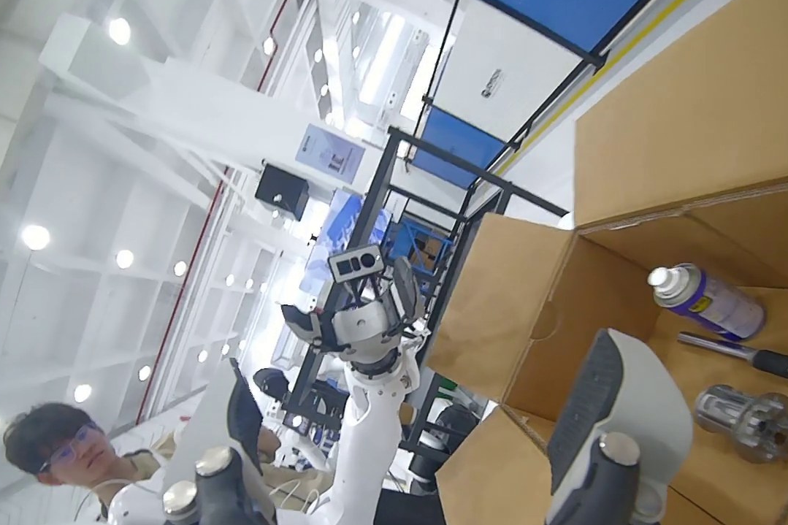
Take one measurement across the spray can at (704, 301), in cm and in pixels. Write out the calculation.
True size ≈ 4.1 cm
Opposite edges: (695, 320), (716, 279)
Size in the image = √((716 − 695)² + (320 − 279)²) = 46 px
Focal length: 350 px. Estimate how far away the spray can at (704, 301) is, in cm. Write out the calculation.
Distance from the camera = focal length × true size / size in the image = 350 × 4.1 / 46 = 31.2 cm
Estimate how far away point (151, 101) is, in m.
2.95
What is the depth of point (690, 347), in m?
0.38
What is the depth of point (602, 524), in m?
0.06
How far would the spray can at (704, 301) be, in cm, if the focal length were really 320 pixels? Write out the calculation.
Distance from the camera = focal length × true size / size in the image = 320 × 4.1 / 46 = 28.5 cm
